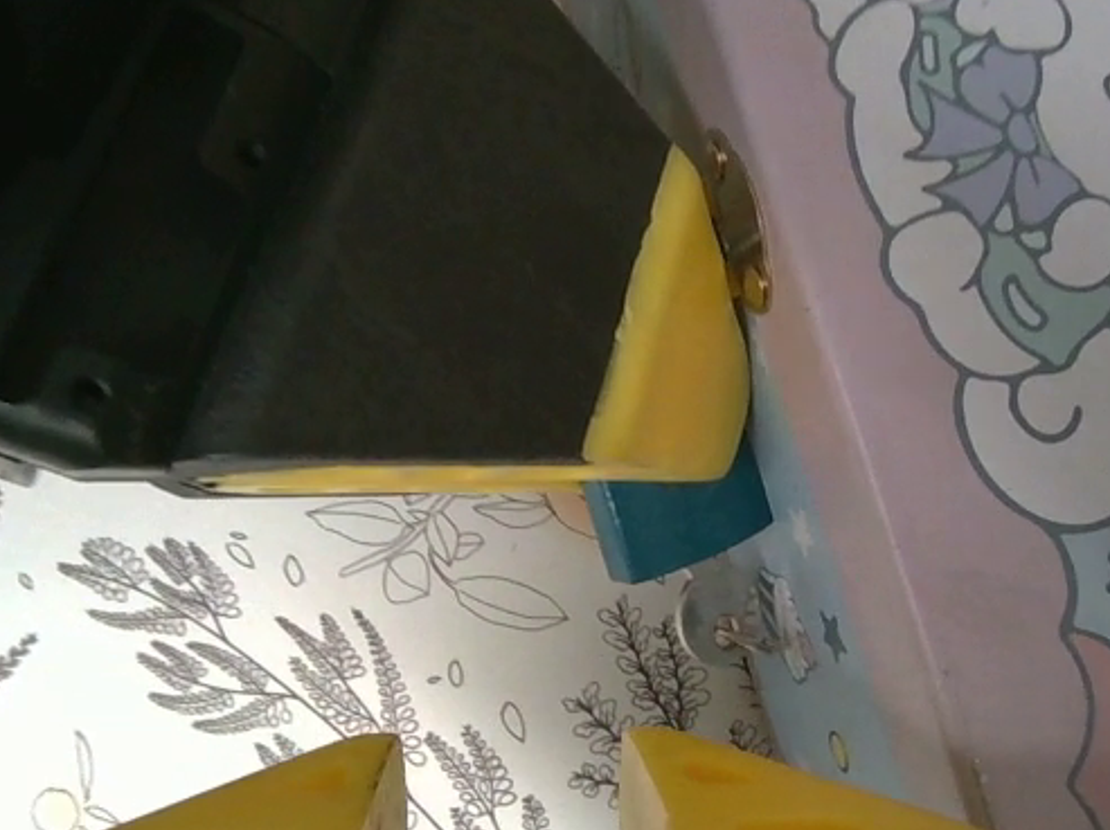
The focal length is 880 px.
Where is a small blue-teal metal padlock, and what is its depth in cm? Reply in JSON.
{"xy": [681, 522], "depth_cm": 11.4}
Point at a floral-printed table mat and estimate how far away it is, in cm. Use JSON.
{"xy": [226, 644], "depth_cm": 15.7}
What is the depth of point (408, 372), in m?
0.08
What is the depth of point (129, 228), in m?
0.07
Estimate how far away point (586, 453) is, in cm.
8.4
